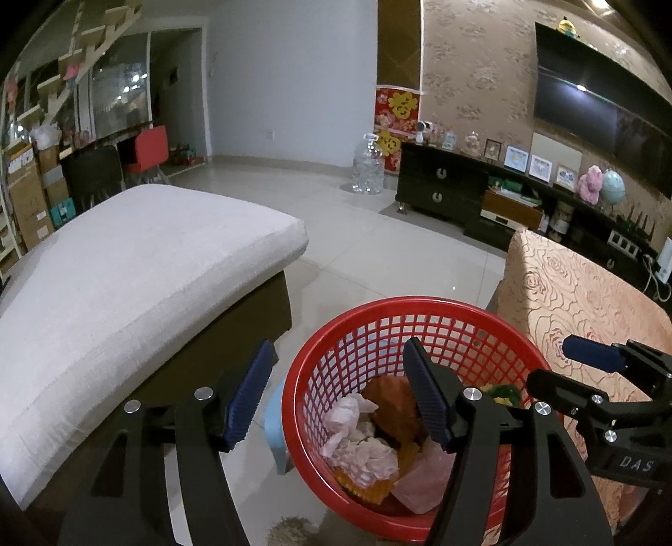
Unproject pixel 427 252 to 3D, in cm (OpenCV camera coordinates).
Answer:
(43.3, -13.0, 117.8)

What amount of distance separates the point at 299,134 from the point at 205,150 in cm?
171.4

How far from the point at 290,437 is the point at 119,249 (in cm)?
45.3

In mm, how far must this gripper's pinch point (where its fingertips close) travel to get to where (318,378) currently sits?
80

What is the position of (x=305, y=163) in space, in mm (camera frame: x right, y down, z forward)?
(-279, -1076, 2235)

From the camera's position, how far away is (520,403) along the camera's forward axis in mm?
152

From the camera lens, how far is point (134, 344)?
0.236m

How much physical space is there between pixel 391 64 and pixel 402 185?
3.181 ft

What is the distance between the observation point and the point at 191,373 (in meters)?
0.368

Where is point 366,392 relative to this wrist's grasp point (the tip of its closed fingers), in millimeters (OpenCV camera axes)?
(30, 76, 108)

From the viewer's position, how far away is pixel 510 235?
3.858ft

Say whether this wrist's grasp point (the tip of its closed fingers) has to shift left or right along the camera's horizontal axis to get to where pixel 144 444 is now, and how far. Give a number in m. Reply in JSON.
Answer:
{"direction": "left", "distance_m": 0.055}

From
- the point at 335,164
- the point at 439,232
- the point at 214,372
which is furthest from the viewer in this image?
the point at 335,164

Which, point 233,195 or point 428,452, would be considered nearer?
point 428,452

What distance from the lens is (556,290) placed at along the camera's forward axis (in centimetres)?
34.4

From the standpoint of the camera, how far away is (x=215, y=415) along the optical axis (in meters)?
0.067

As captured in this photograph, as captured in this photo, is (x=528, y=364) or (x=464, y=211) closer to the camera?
(x=528, y=364)

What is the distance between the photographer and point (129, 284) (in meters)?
0.284

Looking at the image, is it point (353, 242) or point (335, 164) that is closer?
point (353, 242)

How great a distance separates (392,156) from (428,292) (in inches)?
49.00

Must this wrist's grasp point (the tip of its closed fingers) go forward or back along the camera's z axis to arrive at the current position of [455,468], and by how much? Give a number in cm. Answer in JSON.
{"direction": "back", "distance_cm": 8.1}

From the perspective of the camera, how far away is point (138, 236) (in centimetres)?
38.8

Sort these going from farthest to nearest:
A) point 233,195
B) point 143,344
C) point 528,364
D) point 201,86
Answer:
point 201,86 > point 233,195 > point 143,344 > point 528,364

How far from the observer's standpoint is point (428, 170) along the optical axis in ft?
4.137

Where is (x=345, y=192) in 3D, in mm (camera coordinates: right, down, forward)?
(70, -616, 1781)

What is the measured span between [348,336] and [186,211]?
0.446m

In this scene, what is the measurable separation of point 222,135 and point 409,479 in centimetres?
352.1
